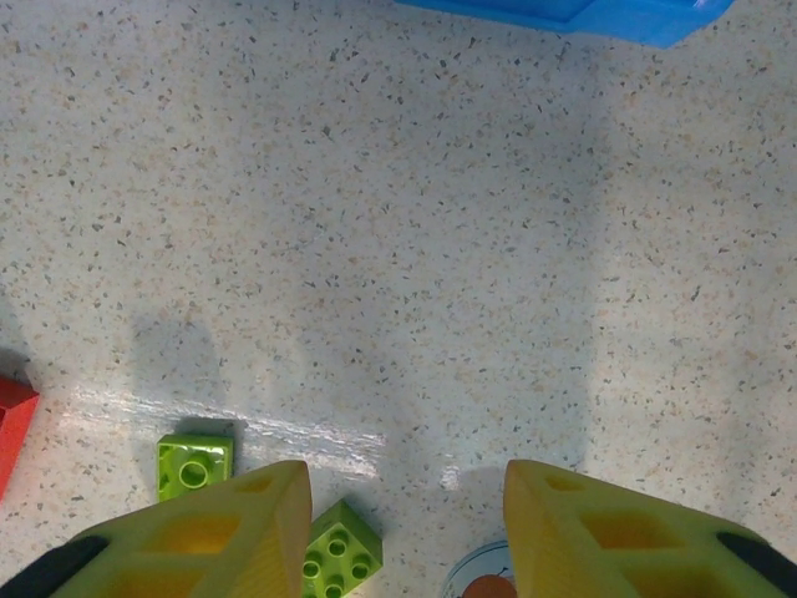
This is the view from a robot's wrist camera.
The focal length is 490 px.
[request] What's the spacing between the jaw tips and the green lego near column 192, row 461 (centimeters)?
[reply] around 16.0 centimeters
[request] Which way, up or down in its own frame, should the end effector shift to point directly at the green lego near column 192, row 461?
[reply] down
